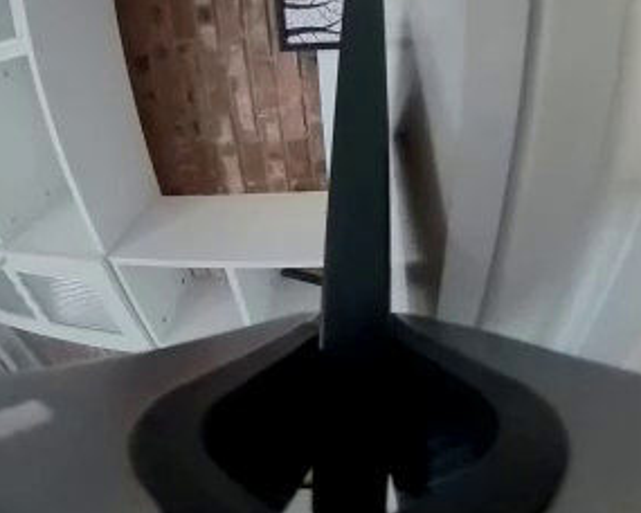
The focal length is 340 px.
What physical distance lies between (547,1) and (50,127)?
2.086 feet

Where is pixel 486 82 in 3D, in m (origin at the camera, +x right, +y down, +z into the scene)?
(0.035, -0.035, 0.059)

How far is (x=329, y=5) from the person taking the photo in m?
0.46

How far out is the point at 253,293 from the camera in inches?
27.86

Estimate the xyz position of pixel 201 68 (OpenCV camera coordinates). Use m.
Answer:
(-0.271, -0.388, 0.642)

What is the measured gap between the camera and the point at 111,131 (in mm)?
584

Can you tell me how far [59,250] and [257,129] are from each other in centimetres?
49.3

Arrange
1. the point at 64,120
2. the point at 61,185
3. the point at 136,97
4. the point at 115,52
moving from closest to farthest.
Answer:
the point at 64,120 → the point at 115,52 → the point at 136,97 → the point at 61,185

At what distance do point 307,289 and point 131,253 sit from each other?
41.9 cm

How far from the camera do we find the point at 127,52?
625mm

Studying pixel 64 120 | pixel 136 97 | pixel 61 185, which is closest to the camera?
pixel 64 120

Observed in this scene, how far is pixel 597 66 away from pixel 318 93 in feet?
2.24

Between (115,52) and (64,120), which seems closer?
(64,120)

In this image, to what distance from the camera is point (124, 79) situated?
1.942ft

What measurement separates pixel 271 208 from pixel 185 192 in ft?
0.99

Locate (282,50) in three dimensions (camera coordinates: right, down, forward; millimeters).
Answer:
(-77, -362, 532)

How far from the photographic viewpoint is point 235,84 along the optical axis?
0.66 m

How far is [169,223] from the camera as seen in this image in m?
0.69

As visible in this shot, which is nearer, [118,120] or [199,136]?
[118,120]

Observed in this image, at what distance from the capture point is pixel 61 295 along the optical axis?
2.331 ft

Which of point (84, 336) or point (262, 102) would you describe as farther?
point (84, 336)

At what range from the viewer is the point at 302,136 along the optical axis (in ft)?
2.41

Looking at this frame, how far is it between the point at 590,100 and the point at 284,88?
69.8cm
